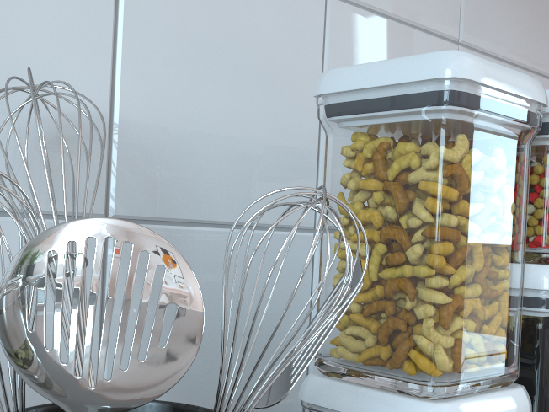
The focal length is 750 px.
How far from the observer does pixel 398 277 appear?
0.36 meters

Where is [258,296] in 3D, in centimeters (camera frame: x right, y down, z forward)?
(-1, 7, 55)

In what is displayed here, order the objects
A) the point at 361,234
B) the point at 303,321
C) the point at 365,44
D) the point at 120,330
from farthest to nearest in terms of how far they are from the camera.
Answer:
the point at 365,44 > the point at 361,234 > the point at 303,321 > the point at 120,330

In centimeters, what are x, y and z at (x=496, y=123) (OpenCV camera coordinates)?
(11, -4, 37)

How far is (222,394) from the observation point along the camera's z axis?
254 millimetres

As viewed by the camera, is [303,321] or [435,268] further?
[435,268]

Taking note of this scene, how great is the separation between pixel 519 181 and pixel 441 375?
11 centimetres

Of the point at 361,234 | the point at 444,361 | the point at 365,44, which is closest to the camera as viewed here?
the point at 444,361

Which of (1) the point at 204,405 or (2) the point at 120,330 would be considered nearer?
(2) the point at 120,330

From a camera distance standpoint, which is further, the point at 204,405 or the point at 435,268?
the point at 204,405

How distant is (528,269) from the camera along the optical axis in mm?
421

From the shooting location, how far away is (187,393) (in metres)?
0.50

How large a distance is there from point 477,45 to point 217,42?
0.33 metres

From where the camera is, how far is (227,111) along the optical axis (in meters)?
0.52

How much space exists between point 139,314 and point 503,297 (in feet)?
0.76

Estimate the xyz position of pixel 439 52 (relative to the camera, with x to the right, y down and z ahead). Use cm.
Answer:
(8, -7, 35)

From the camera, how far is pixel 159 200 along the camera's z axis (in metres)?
0.49

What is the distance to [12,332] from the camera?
21 centimetres

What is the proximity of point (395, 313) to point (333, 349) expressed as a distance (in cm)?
4

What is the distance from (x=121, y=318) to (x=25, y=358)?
3 cm

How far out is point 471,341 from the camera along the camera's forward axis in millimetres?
359

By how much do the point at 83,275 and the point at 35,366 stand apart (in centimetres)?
13

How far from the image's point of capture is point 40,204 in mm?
428
